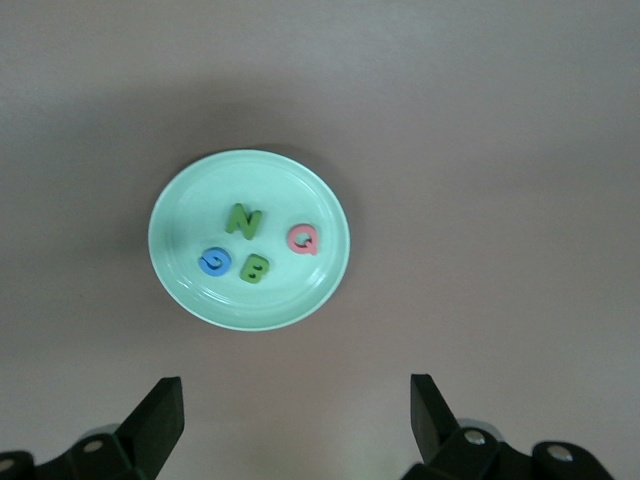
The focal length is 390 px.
### Does the end effector need a leftward or rightward shift to align with the mint green plate @ [267, 182]? Tell me briefly.
My answer: left.

### Robot, how far forward along the gripper's pointing direction is the mint green plate @ [267, 182] from your fingertips? In centimetres, please. Tell me briefly.
Roughly 23.3 cm ahead of the tips.

### gripper cam: up or down to line up with the mint green plate @ [267, 182]? Tell me briefly.
The answer is up.

